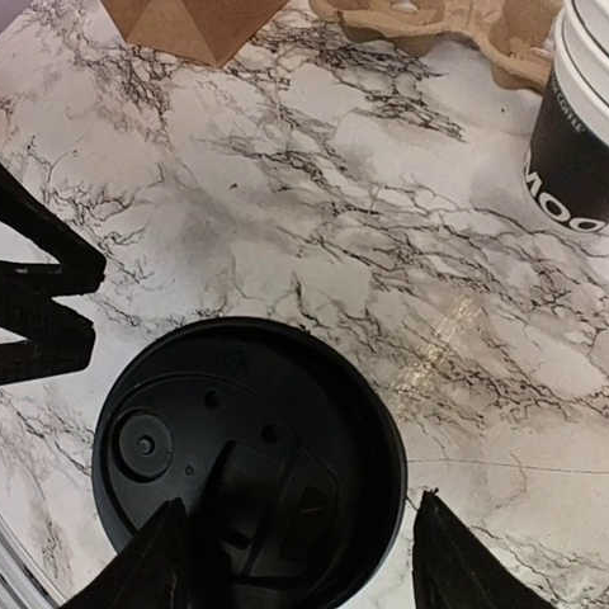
range to the black lid located at <237, 418> from gripper tips = 1 in
